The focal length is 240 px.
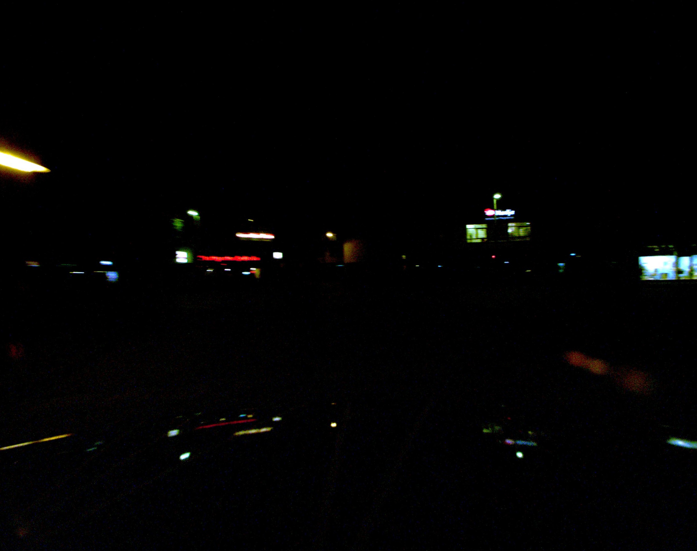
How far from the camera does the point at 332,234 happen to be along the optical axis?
1628 inches

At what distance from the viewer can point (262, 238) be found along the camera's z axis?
33871 mm

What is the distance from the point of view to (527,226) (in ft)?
80.5

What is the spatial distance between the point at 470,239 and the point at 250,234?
26917 mm

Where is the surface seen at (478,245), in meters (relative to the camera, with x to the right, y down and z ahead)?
(13.13, -3.37, 25.03)

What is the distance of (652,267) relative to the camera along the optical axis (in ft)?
78.0

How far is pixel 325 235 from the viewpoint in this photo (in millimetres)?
49542

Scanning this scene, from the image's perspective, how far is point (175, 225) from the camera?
24031 mm

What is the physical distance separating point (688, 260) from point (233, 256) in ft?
156

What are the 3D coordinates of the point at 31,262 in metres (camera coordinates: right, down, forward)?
(-42.79, -2.09, 32.88)

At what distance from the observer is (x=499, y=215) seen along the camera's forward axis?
24.7 meters

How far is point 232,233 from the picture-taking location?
3187cm

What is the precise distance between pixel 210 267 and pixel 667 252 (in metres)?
52.4

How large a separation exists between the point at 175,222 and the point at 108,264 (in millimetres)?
15603

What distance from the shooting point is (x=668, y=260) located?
2321 cm

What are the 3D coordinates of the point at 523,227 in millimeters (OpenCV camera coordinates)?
(17409, -5117, 24542)
